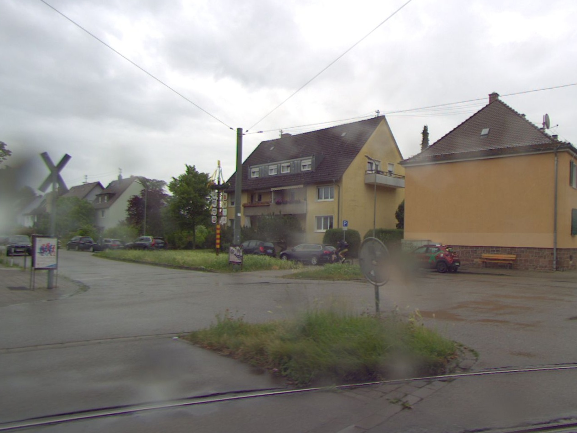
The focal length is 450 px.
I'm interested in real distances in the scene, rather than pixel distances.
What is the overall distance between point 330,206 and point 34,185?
2906cm

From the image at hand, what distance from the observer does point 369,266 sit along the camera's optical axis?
6428 millimetres

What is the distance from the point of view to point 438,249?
2434 cm

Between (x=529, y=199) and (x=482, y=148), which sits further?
(x=482, y=148)

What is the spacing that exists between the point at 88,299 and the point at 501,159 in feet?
78.3

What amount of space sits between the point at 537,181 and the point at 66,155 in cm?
2346

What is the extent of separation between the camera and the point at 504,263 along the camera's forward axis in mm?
25909

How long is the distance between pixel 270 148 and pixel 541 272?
1428 inches

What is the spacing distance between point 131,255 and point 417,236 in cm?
1847

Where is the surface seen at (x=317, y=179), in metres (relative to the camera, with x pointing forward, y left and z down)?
(42.48, -2.82, -3.35)

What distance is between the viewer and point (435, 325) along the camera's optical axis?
93.8ft

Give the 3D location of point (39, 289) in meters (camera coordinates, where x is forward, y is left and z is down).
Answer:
(13.44, 7.05, 2.02)

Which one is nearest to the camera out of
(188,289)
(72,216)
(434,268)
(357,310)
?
(357,310)

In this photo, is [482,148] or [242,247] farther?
[482,148]

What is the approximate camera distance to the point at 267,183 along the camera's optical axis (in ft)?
155

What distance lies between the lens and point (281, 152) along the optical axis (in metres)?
51.0

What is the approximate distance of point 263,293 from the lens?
38.8ft

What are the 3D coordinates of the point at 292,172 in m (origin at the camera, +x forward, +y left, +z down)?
(45.03, -0.50, -4.15)

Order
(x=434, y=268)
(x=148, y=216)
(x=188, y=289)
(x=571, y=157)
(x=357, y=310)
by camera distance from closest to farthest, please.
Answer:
(x=357, y=310) < (x=188, y=289) < (x=434, y=268) < (x=571, y=157) < (x=148, y=216)

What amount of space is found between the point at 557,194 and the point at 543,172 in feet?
4.76

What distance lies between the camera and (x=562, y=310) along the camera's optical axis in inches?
346

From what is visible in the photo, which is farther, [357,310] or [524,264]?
[524,264]

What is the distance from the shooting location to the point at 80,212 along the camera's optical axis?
80663 millimetres
